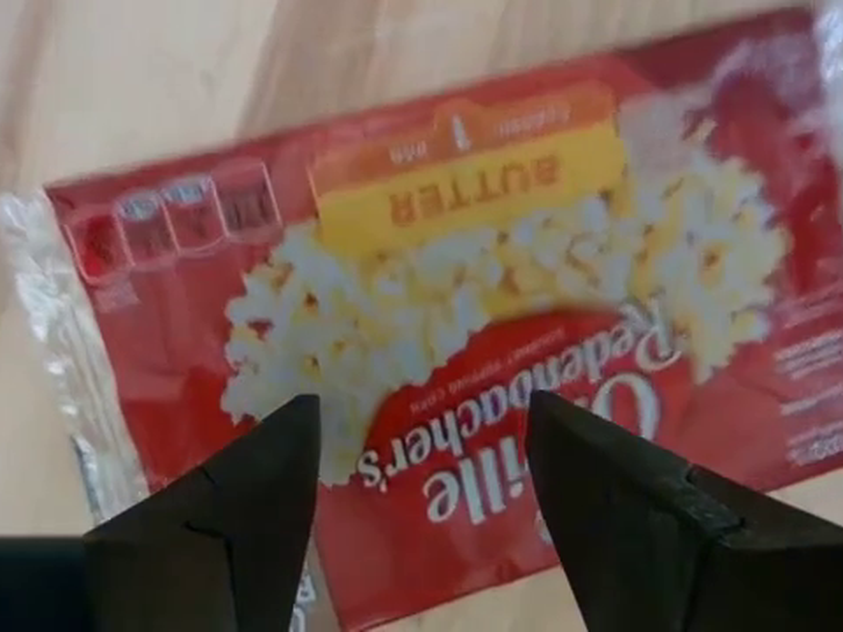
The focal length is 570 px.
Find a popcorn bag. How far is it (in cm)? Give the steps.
Pixel: (552, 229)
Edge pixels: (404, 104), (518, 577)
Size in the image = sqrt((518 - 404)^2 + (577 - 104)^2) = 487 px
True size ≈ 10.0 cm
Depth = focal length * true size / size in the image = 570 * 10.0 / 487 = 11.7 cm
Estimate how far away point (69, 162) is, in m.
0.11
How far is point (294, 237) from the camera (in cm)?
10.9
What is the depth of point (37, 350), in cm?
11.4
